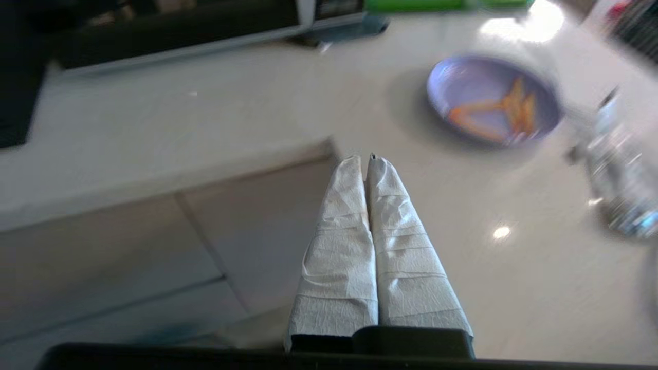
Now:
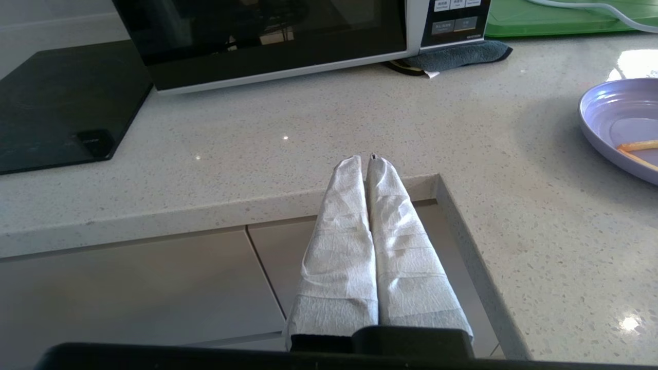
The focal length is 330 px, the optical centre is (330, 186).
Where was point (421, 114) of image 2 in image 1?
[317, 85]
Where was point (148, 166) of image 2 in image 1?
[70, 146]
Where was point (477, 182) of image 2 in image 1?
[358, 141]
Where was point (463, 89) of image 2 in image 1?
[350, 62]
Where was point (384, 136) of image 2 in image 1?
[287, 106]
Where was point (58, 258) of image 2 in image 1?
out of view
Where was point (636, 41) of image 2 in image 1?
[477, 18]
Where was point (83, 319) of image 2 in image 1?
[22, 295]
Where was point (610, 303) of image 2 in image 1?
[434, 215]
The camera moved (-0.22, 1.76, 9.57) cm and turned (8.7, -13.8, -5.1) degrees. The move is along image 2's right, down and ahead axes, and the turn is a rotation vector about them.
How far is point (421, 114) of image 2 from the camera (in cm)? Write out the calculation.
In image 1: (317, 85)
Lens distortion: small
With the camera's turn undone = (317, 85) rotated by (-8.7, 13.8, 5.1) degrees = (403, 139)
Shift in y = 139 - 114 = 25 px
Pixels from centre = 139 - 186 = -47 px
Depth = (focal length * move down - pixels from centre * move ahead) / shift = (330 * 1.76 - (-47) * 9.57) / 25 = (580.8 - (-449.79)) / 25 = 1030.59 / 25 = 41.2 cm
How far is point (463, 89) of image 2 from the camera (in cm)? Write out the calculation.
In image 1: (350, 62)
Lens distortion: small
With the camera's turn undone = (350, 62) rotated by (-8.7, 13.8, 5.1) degrees = (439, 118)
Shift in y = 118 - 89 = 29 px
Pixels from centre = 118 - 186 = -68 px
Depth = (focal length * move down - pixels from centre * move ahead) / shift = (330 * 1.76 - (-68) * 9.57) / 29 = (580.8 - (-650.76)) / 29 = 1231.56 / 29 = 42.5 cm
